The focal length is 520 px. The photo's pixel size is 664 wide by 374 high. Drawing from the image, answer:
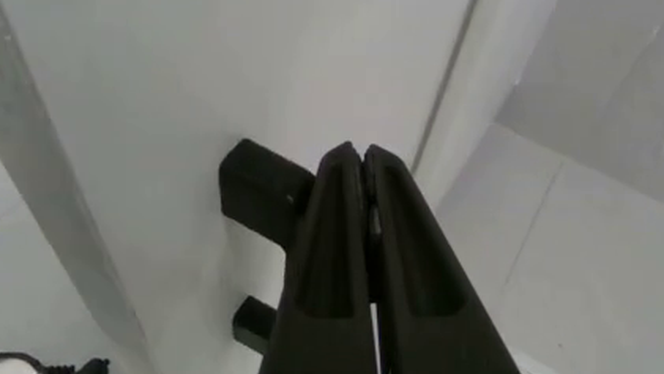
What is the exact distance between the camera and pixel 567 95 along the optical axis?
3.417 ft

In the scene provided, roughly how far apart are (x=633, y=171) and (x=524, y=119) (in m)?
0.238

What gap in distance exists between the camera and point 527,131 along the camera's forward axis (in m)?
1.113

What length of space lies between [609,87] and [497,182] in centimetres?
28.6

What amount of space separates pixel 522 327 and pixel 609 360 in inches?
5.30

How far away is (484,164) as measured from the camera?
40.87 inches

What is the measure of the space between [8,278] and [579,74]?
3.578 ft

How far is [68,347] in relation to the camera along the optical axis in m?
0.750

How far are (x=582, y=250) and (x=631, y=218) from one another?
13.8 cm

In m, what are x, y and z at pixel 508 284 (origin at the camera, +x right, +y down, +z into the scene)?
(0.296, 0.165, 0.868)

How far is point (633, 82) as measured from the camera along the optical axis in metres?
0.974

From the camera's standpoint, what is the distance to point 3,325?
761mm

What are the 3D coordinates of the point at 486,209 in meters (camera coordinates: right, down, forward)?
(0.290, 0.043, 0.970)

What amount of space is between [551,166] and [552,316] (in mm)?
335

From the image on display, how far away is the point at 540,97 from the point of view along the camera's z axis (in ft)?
3.505

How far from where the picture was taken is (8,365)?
479 millimetres

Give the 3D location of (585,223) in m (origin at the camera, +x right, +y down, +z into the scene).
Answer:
(0.472, 0.068, 0.959)

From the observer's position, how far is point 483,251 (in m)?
0.911
